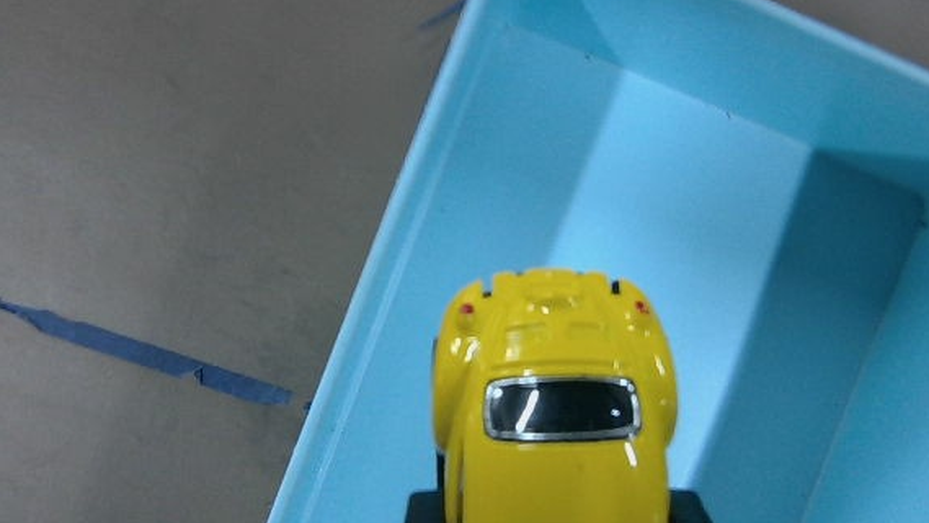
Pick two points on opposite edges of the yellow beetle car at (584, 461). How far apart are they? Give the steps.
True span ≈ 4.1 cm
Endpoints: (443, 461), (665, 461)
Span in the image = 665 - 443 = 222 px
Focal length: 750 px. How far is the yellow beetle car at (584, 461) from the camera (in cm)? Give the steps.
Distance = focal length × true span / span in the image = 750 × 4.1 / 222 = 13.9 cm
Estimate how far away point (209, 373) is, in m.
0.33
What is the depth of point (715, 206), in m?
0.34
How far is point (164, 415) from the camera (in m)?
0.33
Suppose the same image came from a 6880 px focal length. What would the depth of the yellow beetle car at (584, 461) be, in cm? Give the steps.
Distance = focal length × true span / span in the image = 6880 × 4.1 / 222 = 127.1 cm
